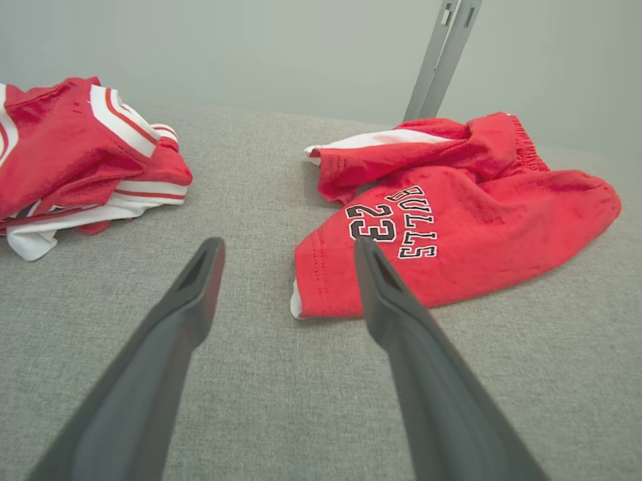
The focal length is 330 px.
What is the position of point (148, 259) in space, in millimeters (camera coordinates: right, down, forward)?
(-114, 13, 204)

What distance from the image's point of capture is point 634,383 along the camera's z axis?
212 millimetres

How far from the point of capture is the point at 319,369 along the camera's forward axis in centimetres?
17.9

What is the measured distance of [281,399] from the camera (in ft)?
0.544

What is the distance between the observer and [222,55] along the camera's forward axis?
63.2 cm

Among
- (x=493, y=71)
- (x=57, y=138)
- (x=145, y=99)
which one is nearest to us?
(x=57, y=138)

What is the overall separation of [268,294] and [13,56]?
827mm

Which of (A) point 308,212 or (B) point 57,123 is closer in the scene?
(B) point 57,123

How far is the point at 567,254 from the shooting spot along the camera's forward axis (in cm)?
25.8

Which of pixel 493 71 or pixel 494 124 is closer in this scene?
pixel 494 124

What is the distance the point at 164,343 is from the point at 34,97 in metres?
0.245

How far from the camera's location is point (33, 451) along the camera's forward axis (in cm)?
12.7

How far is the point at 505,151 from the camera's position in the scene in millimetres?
287

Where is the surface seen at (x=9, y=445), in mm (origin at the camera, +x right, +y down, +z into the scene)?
(-140, 94, 126)

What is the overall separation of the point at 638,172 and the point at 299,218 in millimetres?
498

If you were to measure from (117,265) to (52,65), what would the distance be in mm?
707

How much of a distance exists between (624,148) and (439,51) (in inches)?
22.40

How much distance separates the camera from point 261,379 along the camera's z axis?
0.169 metres

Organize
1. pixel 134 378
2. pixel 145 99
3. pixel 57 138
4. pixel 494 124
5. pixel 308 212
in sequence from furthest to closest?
pixel 145 99
pixel 494 124
pixel 308 212
pixel 57 138
pixel 134 378

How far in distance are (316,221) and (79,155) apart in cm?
16.7

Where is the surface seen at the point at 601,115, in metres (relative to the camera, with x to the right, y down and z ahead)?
(0.651, -0.291, 0.804)

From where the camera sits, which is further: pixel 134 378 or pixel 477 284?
pixel 477 284

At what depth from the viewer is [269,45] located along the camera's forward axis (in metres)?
0.631
